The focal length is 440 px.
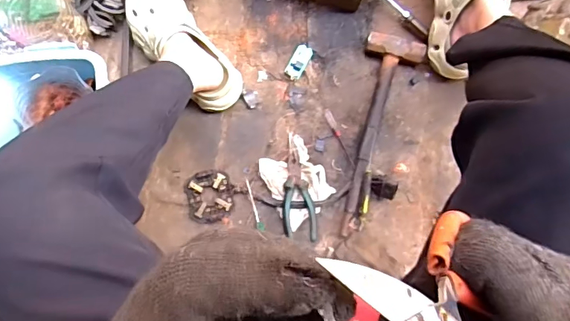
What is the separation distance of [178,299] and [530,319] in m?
0.150

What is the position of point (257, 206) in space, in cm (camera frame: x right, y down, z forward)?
(-4.9, 7.8, 76.9)

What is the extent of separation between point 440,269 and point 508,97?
258 mm

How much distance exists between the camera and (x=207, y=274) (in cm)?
13.5

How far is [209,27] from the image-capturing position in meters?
0.797

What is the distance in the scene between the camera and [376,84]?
2.571ft

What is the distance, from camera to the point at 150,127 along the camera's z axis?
1.838 ft

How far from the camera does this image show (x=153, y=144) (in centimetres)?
56.9

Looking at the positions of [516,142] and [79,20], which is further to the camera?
[79,20]

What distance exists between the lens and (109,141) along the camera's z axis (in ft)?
1.589

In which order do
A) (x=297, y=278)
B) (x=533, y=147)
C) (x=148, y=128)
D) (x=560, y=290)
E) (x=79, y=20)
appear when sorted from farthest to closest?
(x=79, y=20) → (x=148, y=128) → (x=533, y=147) → (x=560, y=290) → (x=297, y=278)

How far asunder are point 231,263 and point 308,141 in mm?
658

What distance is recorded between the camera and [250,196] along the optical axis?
77.1 cm

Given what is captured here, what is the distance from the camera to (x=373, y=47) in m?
0.771

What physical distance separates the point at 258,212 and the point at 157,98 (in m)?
0.280

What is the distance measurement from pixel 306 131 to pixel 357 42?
0.188 m

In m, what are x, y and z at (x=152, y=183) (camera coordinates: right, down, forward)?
(-0.238, 0.041, 0.777)

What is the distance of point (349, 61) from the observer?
2.618 feet

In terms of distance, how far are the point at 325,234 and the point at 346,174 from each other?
0.110 metres

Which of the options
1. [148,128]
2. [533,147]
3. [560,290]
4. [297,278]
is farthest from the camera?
[148,128]

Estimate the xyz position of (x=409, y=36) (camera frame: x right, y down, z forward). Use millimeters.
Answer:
(223, -225, 802)

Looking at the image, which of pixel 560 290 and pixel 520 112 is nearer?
pixel 560 290
